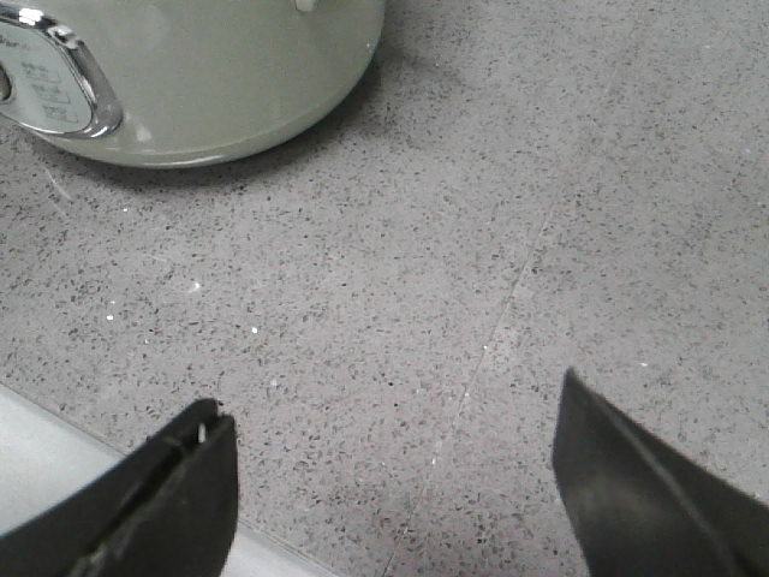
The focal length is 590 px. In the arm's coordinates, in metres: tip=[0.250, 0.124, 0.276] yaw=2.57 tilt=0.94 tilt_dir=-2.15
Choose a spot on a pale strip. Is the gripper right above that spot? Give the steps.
Pale strip: pixel (48, 457)
Where the gripper would land: (393, 561)
Error right in the picture ≈ -0.154 m
Error up in the picture ≈ 0.043 m
Picture right, in the arm's axes = (cos(yaw), sin(yaw)) = (cos(2.57), sin(2.57)) = (-0.841, 0.541)
Picture up, in the arm's axes = (-sin(yaw), cos(yaw)) = (-0.541, -0.841)
Move = error right × picture right + error up × picture up = -0.154 × (-0.841, 0.541) + 0.043 × (-0.541, -0.841) = (0.106, -0.119) m
Target = tip + move = (0.250, 0.124) + (0.106, -0.119) = (0.356, 0.005) m
Length of the move = √(0.106² + (-0.119)²) = 0.159 m
Lined up (within 0.02 m)? 0.159 ≥ 0.02, so no
